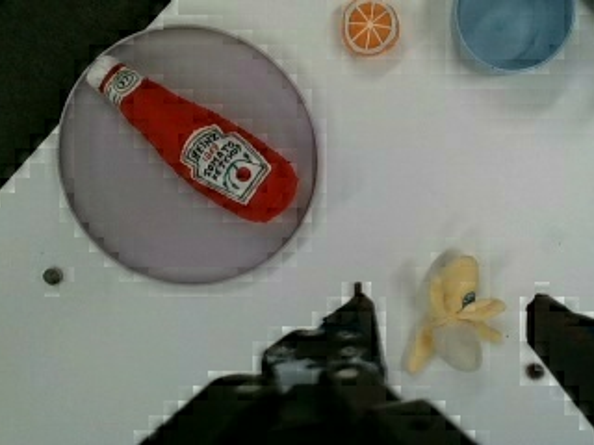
Q: What's the distance from my viewpoint to the surface at (x=149, y=115)? Use inches.
A: 21.6 in
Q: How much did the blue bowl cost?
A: I can't tell the blue bowl's price from a photo.
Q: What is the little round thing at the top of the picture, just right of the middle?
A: It looks like a toy orange half, with its cut face showing.
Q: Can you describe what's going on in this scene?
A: A white table is seen from above, with a toy-like ketchup bottle lying on a round grey plate at the upper left. An orange slice-like toy and a blue bowl are near the top, and a small yellow plush-like toy lies at the lower right. Dark gripper parts reach in from the bottom and right edges.
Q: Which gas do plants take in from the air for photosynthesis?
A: Carbon dioxide
Q: I want to know how far the point near (x=455, y=310) is from the camera. Use inches.
A: 22.1 in
